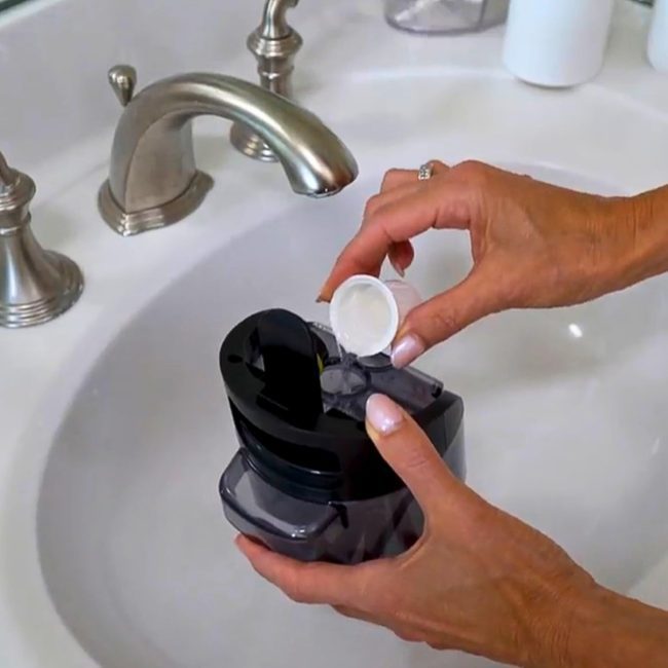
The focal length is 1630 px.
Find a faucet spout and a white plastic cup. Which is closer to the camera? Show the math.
Faucet spout: at (171, 153), depth: about 94.0 cm
White plastic cup: at (370, 312), depth: about 82.1 cm
Compare the depths: 82.1 < 94.0
Answer: white plastic cup
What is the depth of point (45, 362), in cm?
87.2
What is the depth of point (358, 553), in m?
0.846
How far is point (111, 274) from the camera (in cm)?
92.7
